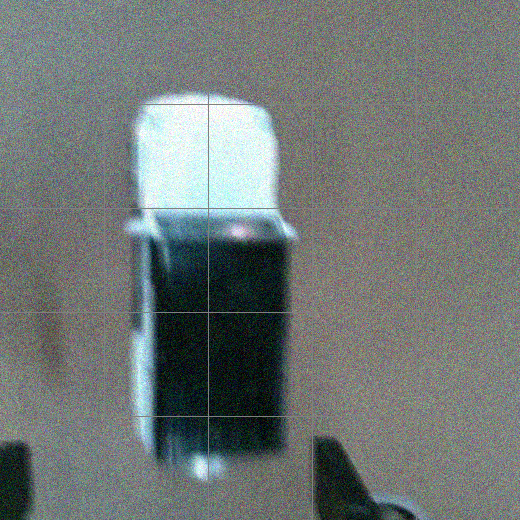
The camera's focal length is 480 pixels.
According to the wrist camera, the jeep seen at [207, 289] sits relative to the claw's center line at 5.9 cm up.
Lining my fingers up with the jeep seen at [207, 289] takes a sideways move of 1.1 cm right.
